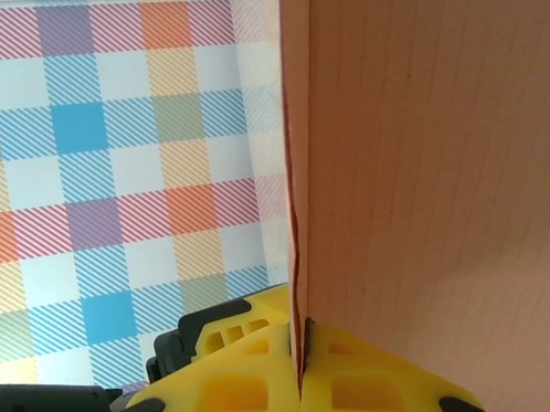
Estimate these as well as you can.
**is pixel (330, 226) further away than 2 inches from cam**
Yes

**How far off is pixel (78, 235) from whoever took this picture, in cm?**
79.3 centimetres

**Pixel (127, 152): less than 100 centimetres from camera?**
Yes

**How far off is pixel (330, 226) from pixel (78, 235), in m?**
0.787 metres

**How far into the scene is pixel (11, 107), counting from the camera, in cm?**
76.0 centimetres

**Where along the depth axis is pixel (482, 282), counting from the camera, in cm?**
10.5 centimetres

